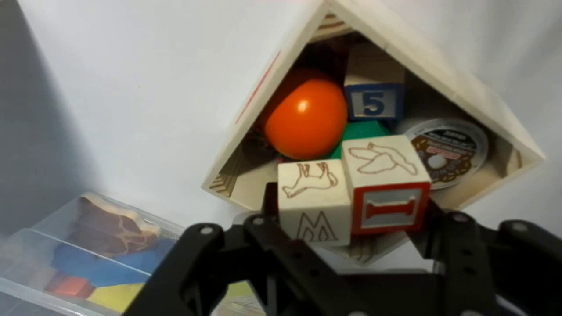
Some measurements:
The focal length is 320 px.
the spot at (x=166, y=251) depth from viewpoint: 31.3 cm
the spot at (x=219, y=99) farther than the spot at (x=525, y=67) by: 4.5 cm
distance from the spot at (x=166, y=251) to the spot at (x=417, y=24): 28.3 cm
